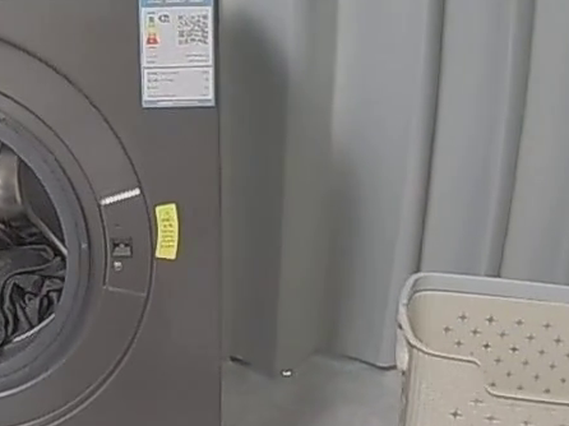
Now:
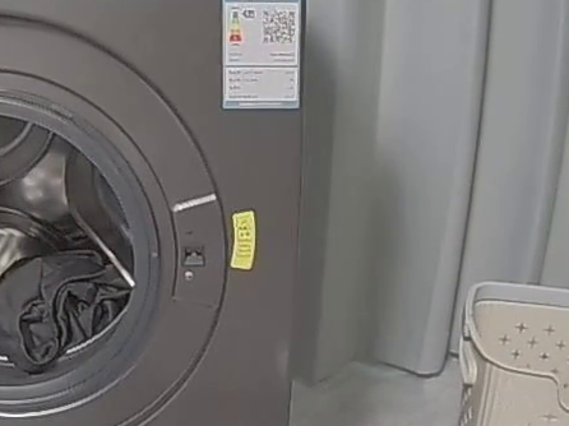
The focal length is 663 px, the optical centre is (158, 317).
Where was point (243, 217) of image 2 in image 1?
[165, 209]
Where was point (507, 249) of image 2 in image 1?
[464, 243]
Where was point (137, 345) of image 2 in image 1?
[72, 332]
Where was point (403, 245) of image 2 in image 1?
[361, 240]
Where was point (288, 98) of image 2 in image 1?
[205, 97]
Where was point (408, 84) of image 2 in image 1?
[362, 83]
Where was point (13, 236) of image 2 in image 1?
out of view
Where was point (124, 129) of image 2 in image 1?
[52, 129]
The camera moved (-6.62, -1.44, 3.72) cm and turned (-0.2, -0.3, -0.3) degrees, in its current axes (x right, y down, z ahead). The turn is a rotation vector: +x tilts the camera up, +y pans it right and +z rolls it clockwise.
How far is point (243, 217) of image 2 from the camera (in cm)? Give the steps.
In image 1: (165, 209)
Lens distortion: small
Corrected for the turn = (165, 209) rotated by (0.2, 0.3, 0.3) degrees = (169, 207)
Disparity in x = 169 - 243 = -74 px
Pixels from centre = 169 - 158 = 11 px
Depth = (focal length · move right - pixels from centre · move ahead) / disparity = (663 · (-6.62) - 11 · 3.72) / (-74) = (-4389.06 - 40.92) / (-74) = -4429.98 / (-74) = 59.9 cm
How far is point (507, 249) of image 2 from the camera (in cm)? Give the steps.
In image 1: (464, 243)
Lens distortion: too large to triangulate
Depth by eye ≈ 120.4 cm
